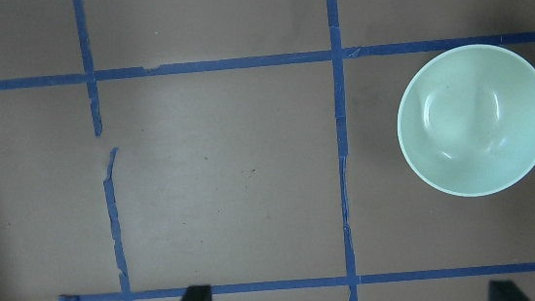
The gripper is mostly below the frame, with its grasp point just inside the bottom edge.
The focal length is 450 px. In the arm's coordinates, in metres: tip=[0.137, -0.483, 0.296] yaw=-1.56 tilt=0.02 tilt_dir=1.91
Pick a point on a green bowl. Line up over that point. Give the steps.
Green bowl: pixel (475, 110)
Where the gripper would land: (331, 151)
Gap right in the image ≈ 0.141 m
Gap up in the image ≈ 0.038 m
Image right, in the arm's axes = (cos(yaw), sin(yaw)) = (cos(-1.56), sin(-1.56)) = (0.011, -1.000)
Image up, in the arm's axes = (-sin(yaw), cos(yaw)) = (1.000, 0.011)
Move = gap right × image right + gap up × image up = 0.141 × (0.011, -1.000) + 0.038 × (1.000, 0.011) = (0.040, -0.141) m
Target = tip + move = (0.137, -0.483) + (0.040, -0.141) = (0.177, -0.624) m
Length of the move = √(0.040² + (-0.141)²) = 0.147 m
Lined up before the move (within 0.02 m)? 0.147 ≥ 0.02, so no
